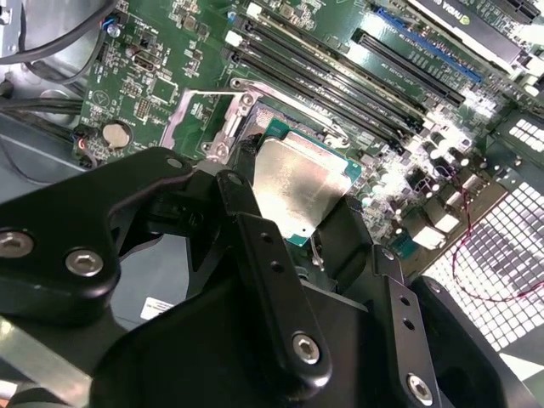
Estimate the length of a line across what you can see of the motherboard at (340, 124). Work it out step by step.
True span ~ 32.0 cm
Edge pixels: (82, 124), (495, 124)
Span in the image = 495 - 82 = 413 px
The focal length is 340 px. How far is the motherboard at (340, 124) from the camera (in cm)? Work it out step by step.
Depth = focal length * true span / span in the image = 340 * 32.0 / 413 = 26.3 cm
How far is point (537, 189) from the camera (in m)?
0.229
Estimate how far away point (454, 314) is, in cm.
10.2
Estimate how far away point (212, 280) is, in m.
0.096
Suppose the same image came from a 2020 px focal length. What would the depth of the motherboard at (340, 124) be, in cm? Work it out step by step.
Depth = focal length * true span / span in the image = 2020 * 32.0 / 413 = 156.5 cm
